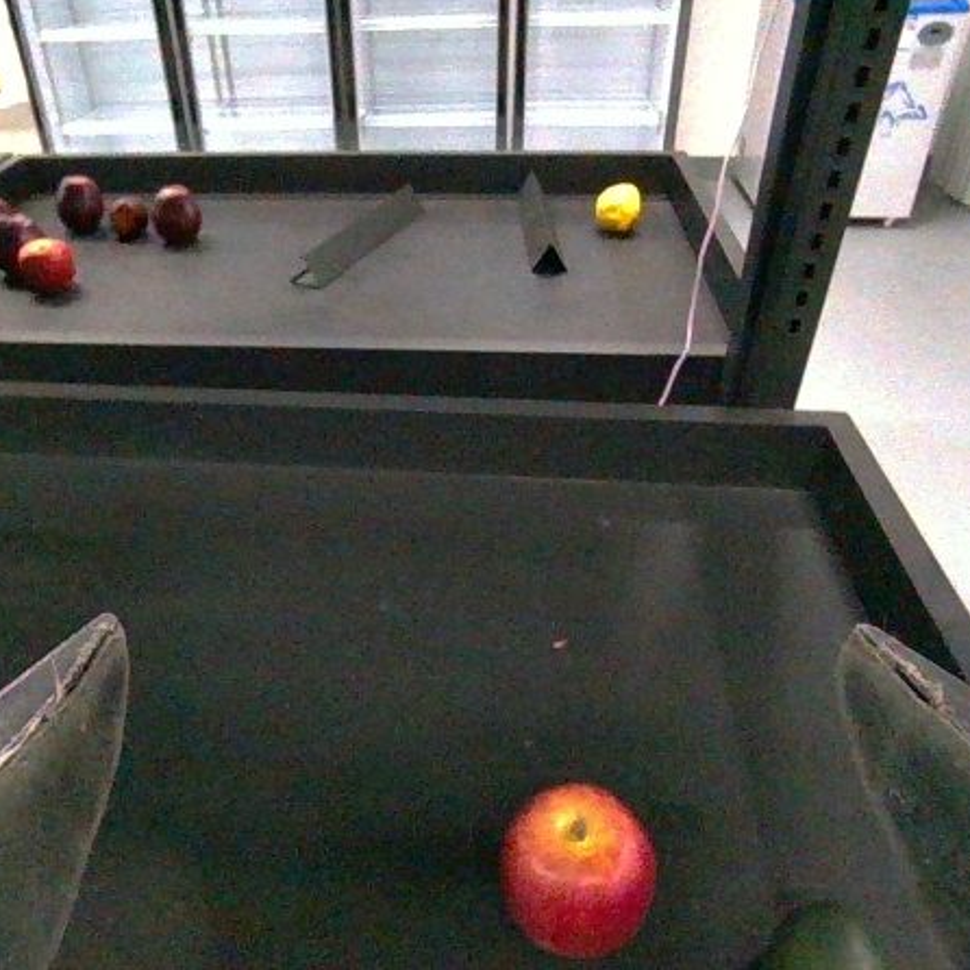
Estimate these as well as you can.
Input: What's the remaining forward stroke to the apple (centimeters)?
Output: 19.2 centimeters
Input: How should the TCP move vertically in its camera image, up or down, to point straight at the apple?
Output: Down
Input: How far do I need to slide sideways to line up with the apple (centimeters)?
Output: Right by 7.4 centimeters
